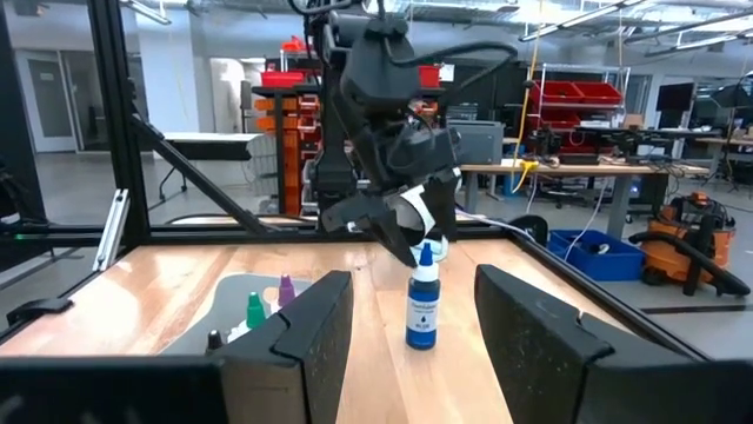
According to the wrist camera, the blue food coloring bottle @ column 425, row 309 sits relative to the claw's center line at 172 mm down.
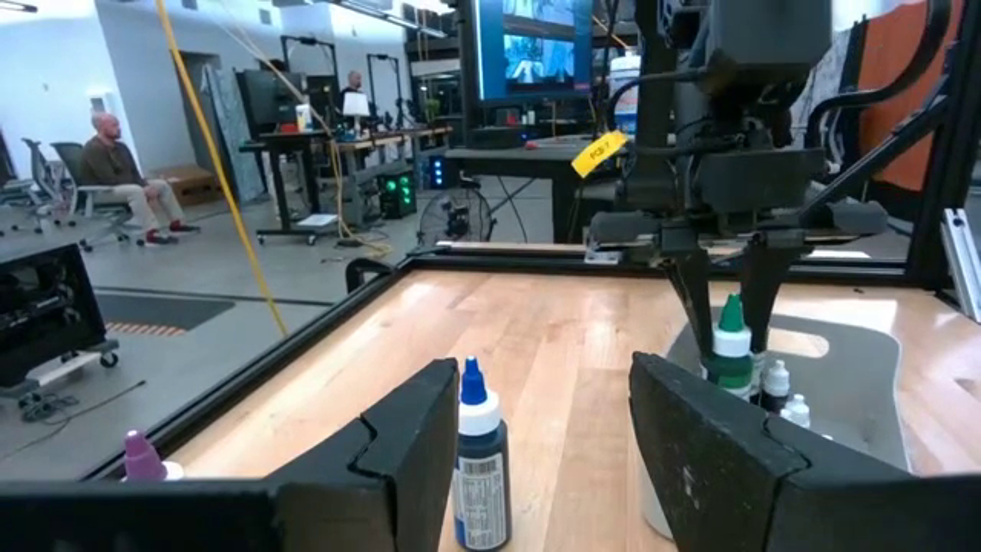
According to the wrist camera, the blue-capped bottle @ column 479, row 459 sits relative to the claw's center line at 132 mm down.
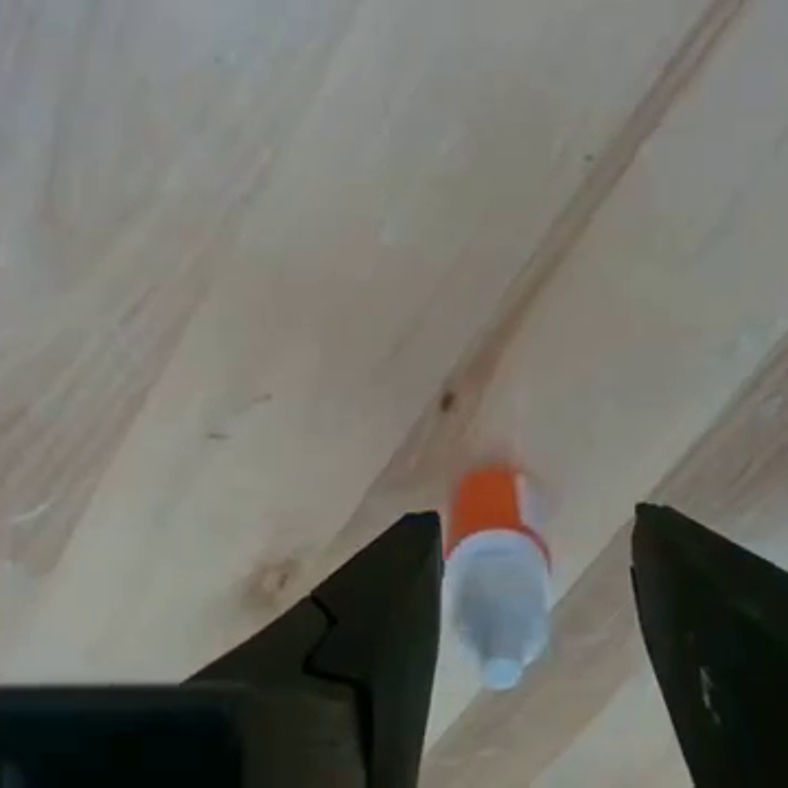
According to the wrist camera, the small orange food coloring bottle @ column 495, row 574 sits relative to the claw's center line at 10 mm down.
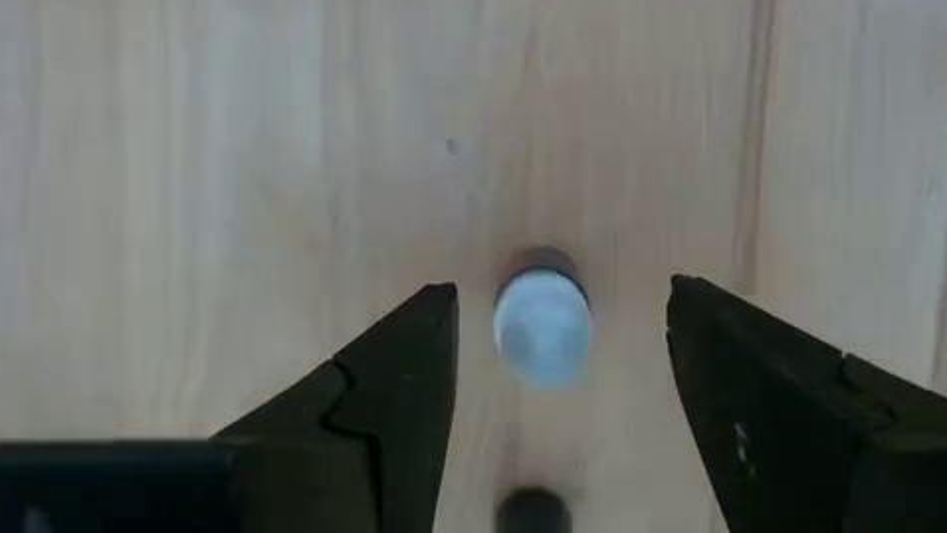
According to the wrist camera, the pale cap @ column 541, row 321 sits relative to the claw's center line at 9 mm down.
